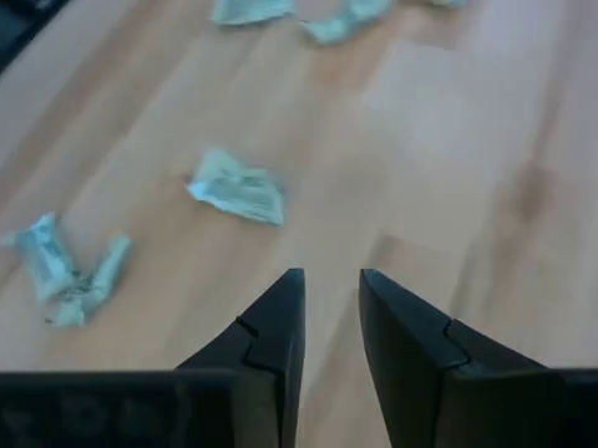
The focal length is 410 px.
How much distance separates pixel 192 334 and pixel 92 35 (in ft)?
0.845

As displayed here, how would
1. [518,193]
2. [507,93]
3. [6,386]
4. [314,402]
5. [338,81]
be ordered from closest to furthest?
[6,386]
[314,402]
[518,193]
[507,93]
[338,81]

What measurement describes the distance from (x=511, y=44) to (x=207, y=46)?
200 millimetres

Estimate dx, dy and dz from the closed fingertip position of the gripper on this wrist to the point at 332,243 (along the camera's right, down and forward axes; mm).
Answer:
(6, -8, 98)

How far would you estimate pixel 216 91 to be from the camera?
10.52 inches

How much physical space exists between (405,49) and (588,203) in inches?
5.47

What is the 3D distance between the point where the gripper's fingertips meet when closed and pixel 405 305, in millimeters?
30

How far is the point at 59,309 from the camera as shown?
0.216 metres

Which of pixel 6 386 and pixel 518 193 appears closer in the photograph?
pixel 6 386

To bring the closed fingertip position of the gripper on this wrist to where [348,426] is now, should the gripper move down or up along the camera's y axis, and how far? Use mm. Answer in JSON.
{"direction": "down", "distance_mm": 67}

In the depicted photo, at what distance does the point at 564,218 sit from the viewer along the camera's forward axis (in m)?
0.192

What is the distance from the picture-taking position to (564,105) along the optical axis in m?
0.218

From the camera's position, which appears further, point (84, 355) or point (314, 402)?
point (84, 355)

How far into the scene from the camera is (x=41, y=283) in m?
0.223

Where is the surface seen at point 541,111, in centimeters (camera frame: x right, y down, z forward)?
(13.3, -6.2, 21.9)

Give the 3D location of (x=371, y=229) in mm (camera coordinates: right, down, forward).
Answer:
(37, 3, 206)

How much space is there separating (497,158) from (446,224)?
4.8cm

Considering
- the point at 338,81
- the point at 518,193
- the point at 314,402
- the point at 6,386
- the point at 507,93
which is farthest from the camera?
the point at 338,81

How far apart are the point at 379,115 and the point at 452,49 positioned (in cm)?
6.7

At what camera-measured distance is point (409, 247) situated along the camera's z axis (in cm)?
19.9

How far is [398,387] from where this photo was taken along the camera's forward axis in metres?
0.076

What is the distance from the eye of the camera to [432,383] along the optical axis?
60mm

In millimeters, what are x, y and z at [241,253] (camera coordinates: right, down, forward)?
(-30, 15, 213)

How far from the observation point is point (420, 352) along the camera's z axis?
0.064 metres

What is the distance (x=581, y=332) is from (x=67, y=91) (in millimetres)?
342

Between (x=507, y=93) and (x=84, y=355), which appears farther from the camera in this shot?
(x=507, y=93)

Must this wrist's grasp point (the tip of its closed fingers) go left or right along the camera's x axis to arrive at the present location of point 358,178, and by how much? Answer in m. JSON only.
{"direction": "right", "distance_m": 0.021}
